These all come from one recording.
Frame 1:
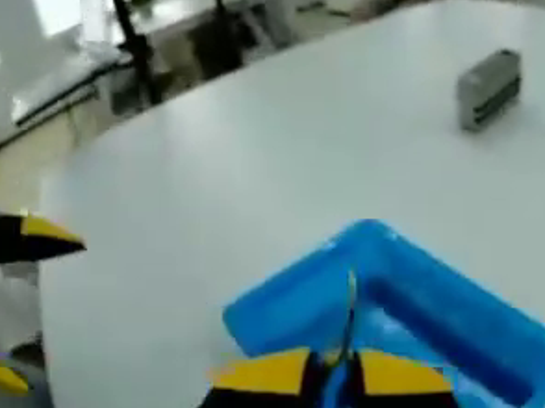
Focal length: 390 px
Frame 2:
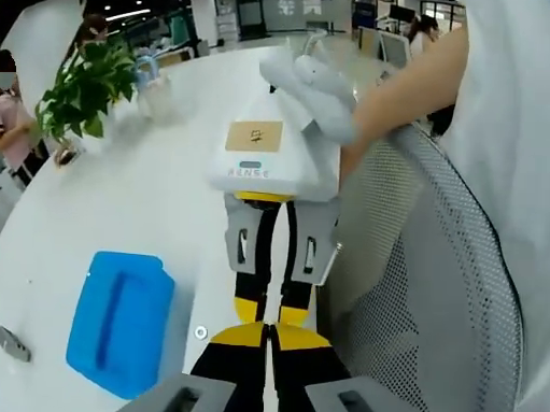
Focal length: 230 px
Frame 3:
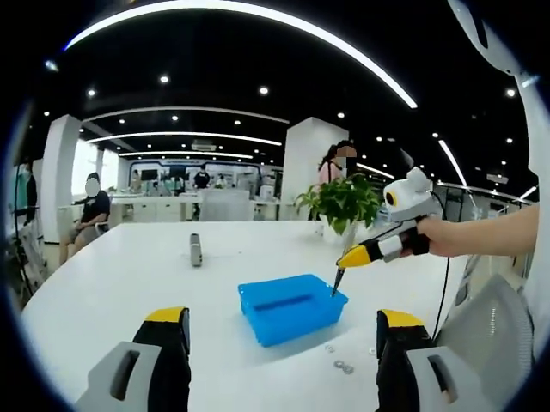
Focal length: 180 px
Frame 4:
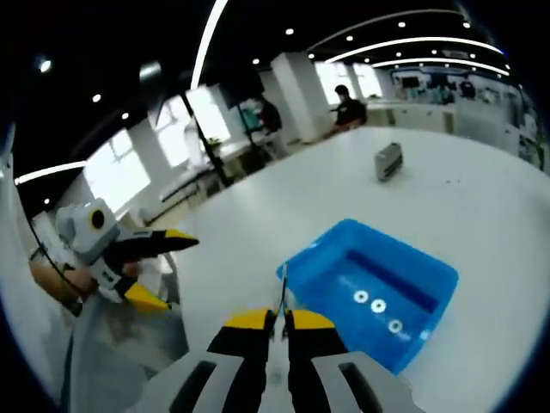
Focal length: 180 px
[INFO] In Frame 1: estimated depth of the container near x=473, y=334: 8 inches
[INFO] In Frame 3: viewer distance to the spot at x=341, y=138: 121 inches
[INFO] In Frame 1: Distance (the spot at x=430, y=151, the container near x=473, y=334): 9 inches
